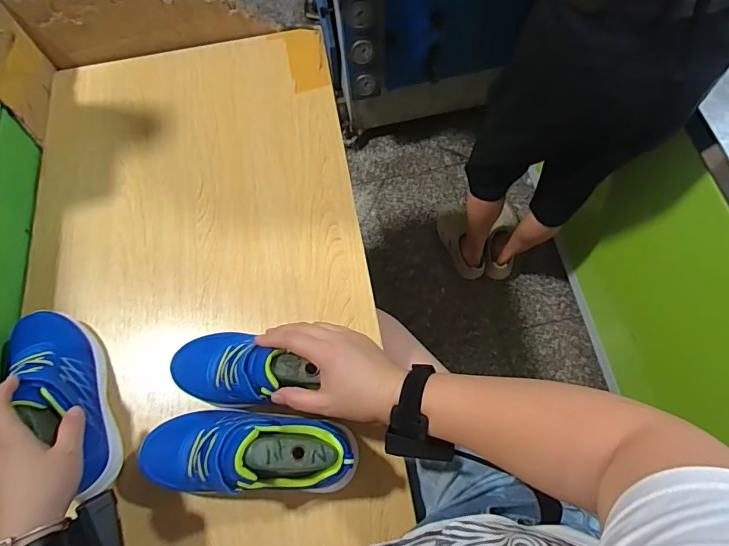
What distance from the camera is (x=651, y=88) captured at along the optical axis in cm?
60.6

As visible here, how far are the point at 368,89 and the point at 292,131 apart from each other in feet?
2.236

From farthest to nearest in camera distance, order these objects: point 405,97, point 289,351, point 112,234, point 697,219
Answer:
point 405,97 > point 697,219 > point 112,234 > point 289,351

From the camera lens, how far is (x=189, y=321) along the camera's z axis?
0.585 m

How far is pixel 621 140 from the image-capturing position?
29.25 inches

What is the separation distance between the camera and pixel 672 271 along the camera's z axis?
0.900 m

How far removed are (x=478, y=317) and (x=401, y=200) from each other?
1.542ft

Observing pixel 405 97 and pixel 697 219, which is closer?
pixel 697 219

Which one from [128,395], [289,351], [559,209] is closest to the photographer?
[289,351]

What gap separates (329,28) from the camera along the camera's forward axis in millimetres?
1319

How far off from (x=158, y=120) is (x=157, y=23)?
171 millimetres

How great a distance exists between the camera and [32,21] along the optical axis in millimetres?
703

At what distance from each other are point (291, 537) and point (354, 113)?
1283 mm

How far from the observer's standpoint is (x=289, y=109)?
71.0 cm

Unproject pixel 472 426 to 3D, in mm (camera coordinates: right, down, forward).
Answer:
(94, 134, 390)

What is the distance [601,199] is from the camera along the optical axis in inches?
42.23

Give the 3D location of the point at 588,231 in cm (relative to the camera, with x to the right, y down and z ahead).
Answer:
(58.0, -10.8, 115.5)

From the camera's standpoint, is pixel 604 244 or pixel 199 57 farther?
pixel 604 244

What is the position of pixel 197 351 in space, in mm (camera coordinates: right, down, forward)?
(-194, 91, 519)

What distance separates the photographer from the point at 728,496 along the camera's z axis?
23.5cm

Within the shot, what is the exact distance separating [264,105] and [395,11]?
2.005ft

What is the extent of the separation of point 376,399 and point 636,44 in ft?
1.755

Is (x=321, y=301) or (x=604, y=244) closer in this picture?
(x=321, y=301)
